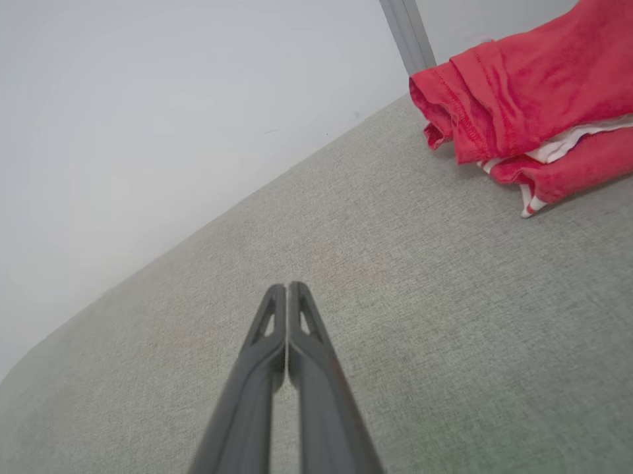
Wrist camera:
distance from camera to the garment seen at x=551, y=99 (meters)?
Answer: 0.218 m or so.
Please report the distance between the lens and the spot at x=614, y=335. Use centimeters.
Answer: 15.0 cm or so.
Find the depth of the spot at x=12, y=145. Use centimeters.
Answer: Its depth is about 50.5 cm.
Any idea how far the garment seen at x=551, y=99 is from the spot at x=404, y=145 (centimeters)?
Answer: 12.7 cm or so.
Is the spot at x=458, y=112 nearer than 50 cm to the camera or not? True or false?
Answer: True
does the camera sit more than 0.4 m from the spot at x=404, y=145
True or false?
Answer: False
